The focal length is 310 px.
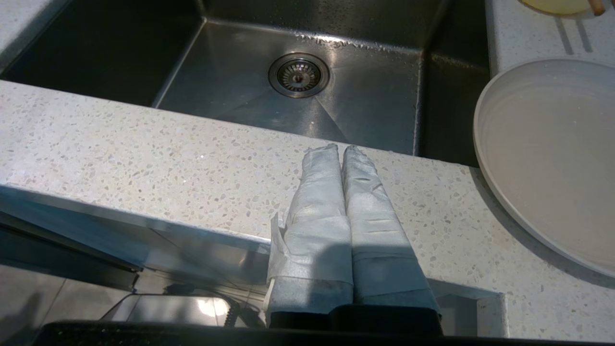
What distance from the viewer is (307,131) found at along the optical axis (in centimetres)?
55.1

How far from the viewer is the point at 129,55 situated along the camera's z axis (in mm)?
486
